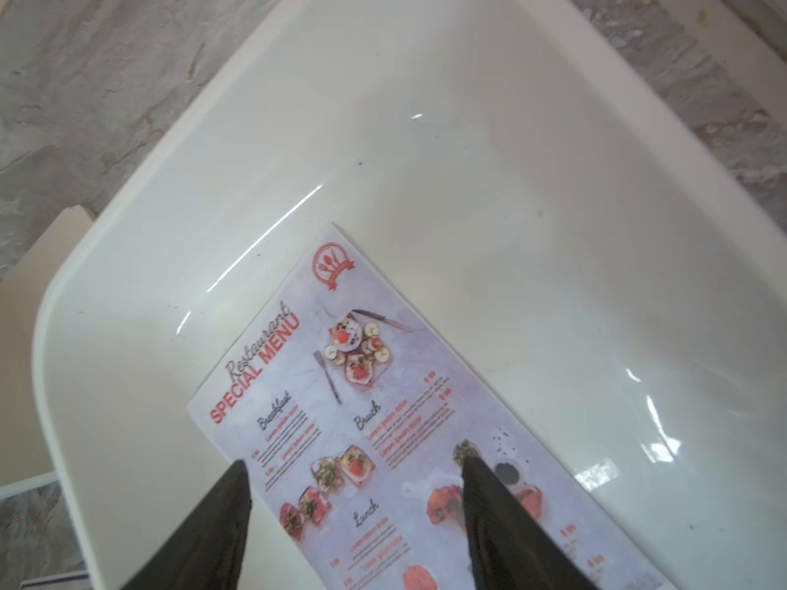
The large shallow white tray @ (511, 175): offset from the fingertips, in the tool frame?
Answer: 5.8 centimeters to the right; 6.7 centimeters up; 8.2 centimeters forward.
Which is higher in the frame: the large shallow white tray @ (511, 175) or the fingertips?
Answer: The large shallow white tray @ (511, 175).
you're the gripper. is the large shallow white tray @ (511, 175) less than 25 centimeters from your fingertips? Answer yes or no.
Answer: Yes.
